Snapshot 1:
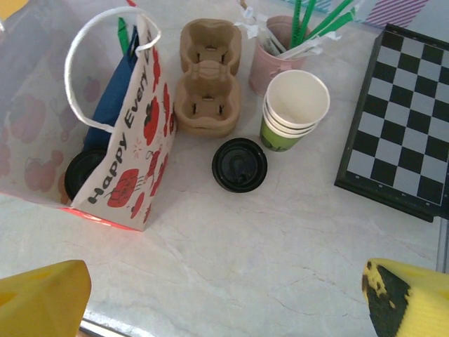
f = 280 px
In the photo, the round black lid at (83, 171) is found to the left of the gripper.
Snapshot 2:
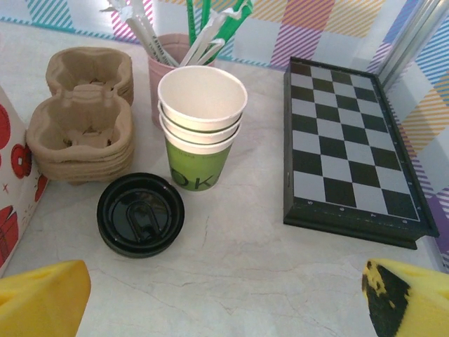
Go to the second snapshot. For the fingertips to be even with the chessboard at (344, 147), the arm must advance 31.0 cm.
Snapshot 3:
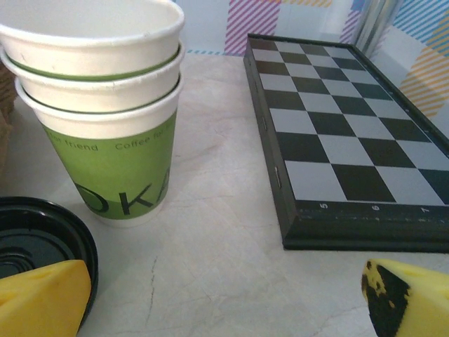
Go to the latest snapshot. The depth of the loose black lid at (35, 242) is 16.5 cm.
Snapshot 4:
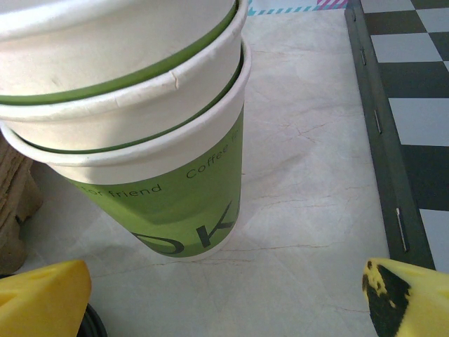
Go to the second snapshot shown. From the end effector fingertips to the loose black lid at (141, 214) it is 23.5 cm.
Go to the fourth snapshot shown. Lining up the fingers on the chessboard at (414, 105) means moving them 11.4 cm to the right and 3.4 cm up.
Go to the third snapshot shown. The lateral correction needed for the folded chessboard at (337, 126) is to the right.
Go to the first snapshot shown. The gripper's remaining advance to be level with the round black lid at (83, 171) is 25.4 cm.
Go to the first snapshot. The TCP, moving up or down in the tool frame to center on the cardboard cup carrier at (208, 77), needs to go 0.7 cm up.
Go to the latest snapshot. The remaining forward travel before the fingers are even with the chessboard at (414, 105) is 9.7 cm.
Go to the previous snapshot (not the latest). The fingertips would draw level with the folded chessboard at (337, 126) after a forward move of 19.7 cm.
